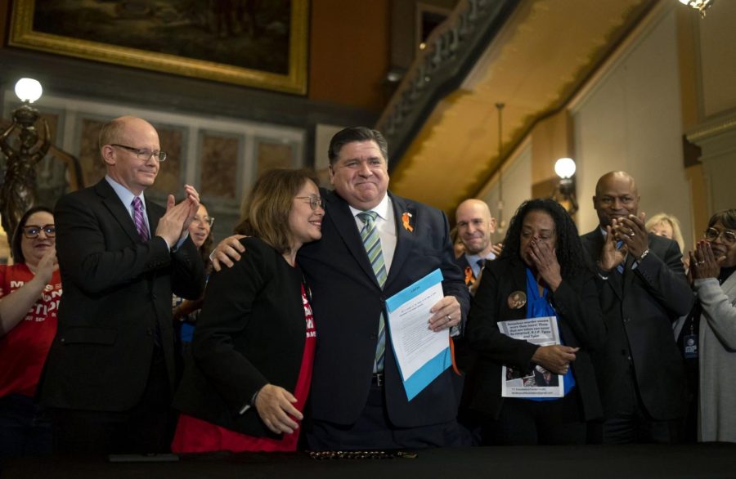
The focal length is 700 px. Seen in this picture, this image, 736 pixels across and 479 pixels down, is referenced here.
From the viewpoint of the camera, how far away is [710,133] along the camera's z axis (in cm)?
650

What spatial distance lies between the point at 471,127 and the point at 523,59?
1.30m

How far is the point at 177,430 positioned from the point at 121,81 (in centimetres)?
904

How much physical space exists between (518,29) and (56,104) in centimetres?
641

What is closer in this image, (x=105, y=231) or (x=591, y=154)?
(x=105, y=231)

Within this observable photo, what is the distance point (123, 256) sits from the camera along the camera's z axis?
2215mm

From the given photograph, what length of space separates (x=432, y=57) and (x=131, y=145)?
6825 mm

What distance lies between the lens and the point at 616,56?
799 cm

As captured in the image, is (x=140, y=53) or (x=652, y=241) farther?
(x=140, y=53)

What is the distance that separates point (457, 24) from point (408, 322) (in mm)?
6835

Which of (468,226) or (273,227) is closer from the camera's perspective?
(273,227)

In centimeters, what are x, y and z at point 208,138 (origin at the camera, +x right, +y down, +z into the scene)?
(-242, -154, 1067)

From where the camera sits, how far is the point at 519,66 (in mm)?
8148

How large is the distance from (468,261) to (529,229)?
1330 millimetres

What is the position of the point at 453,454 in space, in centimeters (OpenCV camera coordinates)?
(19, 47, 153)

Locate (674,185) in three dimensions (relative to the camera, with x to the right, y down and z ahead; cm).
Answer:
(305, -53, 698)

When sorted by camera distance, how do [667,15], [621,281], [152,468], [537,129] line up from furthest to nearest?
1. [537,129]
2. [667,15]
3. [621,281]
4. [152,468]

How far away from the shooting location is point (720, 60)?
654cm

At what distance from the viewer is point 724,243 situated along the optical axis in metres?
3.18

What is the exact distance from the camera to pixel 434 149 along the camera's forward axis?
940 centimetres

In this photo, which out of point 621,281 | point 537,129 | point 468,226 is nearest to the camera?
point 621,281

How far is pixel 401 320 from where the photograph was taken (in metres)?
2.19

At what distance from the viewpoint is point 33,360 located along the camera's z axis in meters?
2.89
